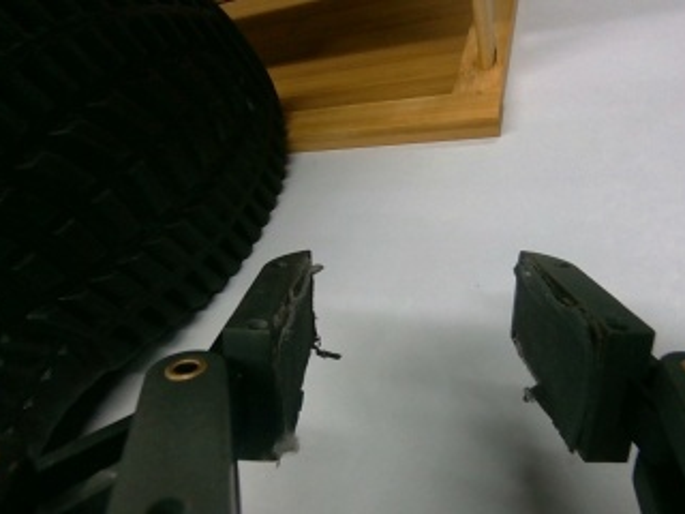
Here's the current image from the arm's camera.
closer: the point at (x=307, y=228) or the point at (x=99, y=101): The point at (x=99, y=101)
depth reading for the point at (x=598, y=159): 0.156 metres
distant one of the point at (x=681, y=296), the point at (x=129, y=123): The point at (x=129, y=123)
